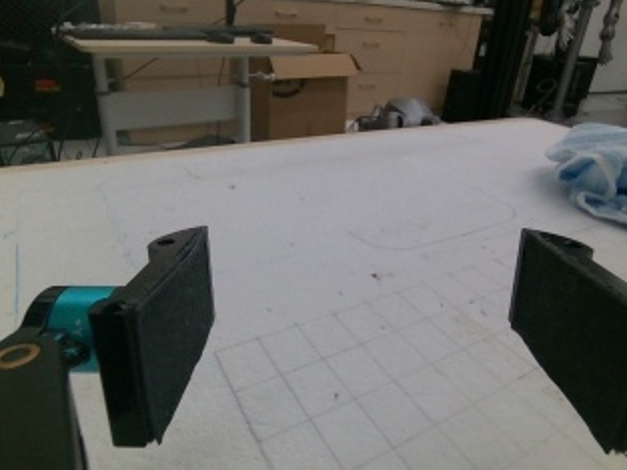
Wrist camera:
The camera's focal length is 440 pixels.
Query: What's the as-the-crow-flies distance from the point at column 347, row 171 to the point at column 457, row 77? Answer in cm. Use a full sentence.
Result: The vector from the point at column 347, row 171 to the point at column 457, row 77 has a length of 258.1 cm.
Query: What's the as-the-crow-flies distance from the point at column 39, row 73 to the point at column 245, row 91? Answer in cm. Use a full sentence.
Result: The vector from the point at column 39, row 73 to the point at column 245, row 91 has a length of 101.7 cm.
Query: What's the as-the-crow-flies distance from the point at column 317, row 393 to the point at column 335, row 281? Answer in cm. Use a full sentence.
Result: The vector from the point at column 317, row 393 to the point at column 335, row 281 has a length of 7.8 cm.
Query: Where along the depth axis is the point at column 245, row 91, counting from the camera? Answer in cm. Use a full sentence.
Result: From the lens, the point at column 245, row 91 is about 190.6 cm away.
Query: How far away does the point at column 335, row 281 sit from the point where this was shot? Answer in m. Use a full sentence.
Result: The range from the camera to the point at column 335, row 281 is 0.236 m.
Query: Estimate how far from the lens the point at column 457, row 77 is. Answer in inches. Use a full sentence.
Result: The point at column 457, row 77 appears at a camera distance of 104.3 in.
